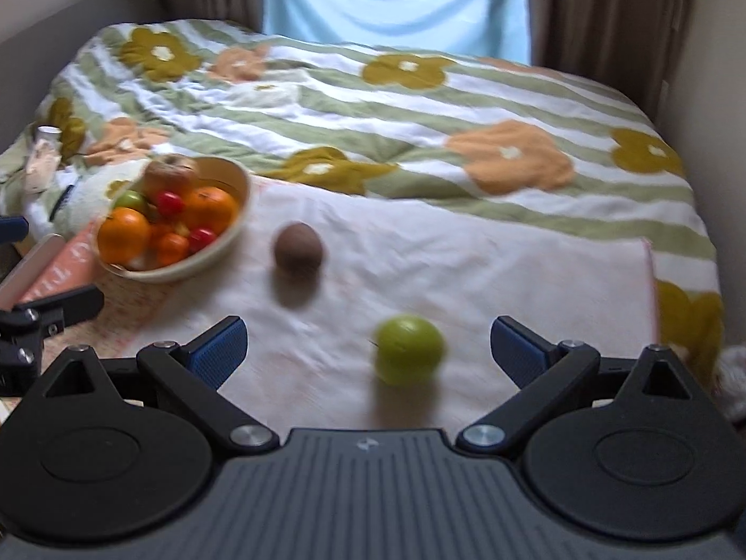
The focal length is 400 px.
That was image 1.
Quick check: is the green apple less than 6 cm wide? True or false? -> true
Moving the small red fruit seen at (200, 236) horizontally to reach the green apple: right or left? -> right
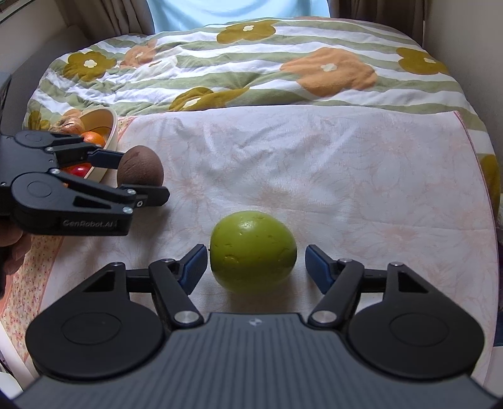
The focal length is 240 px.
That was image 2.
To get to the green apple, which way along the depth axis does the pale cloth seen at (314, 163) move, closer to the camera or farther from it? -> closer
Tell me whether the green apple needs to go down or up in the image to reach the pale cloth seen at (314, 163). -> up
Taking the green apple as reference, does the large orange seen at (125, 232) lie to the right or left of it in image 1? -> left
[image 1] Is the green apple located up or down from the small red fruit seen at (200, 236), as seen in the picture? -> down
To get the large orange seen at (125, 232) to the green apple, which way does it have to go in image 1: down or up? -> down
